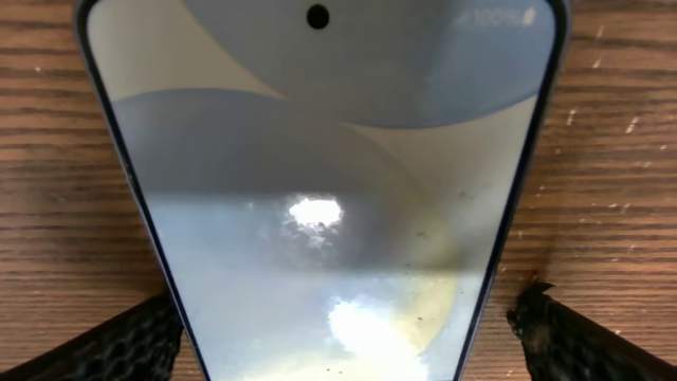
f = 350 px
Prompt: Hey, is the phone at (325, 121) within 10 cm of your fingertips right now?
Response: yes

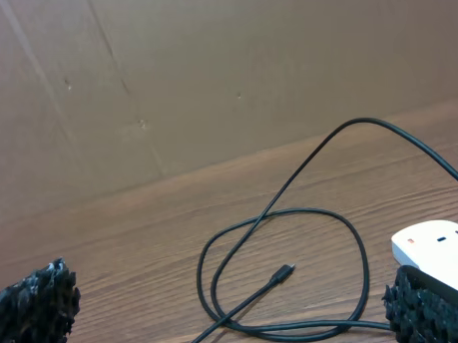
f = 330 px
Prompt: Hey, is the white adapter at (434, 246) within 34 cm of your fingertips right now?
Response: yes

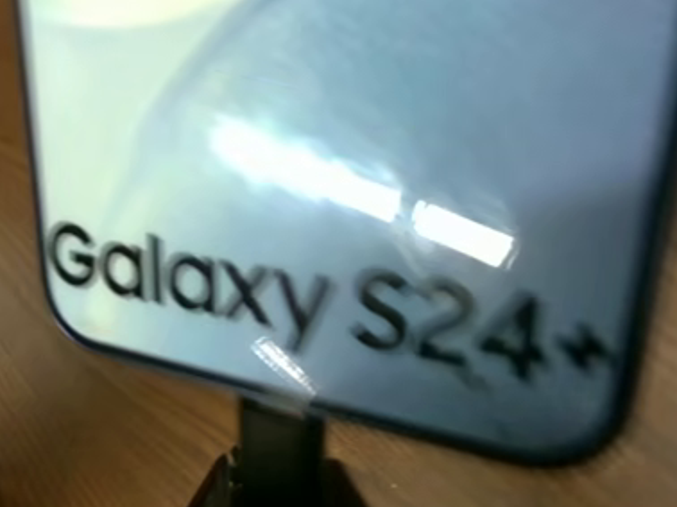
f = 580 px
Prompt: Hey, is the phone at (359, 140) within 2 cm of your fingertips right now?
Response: no

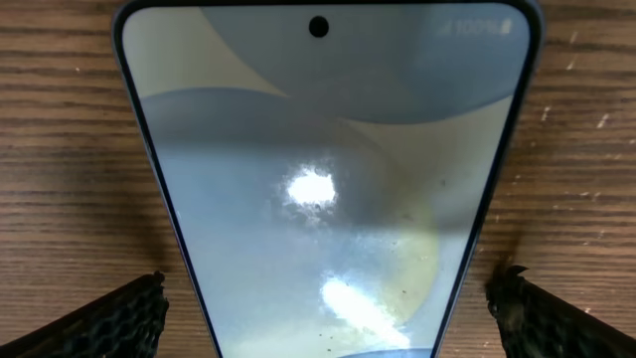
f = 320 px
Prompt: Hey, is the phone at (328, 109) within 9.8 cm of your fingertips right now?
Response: yes

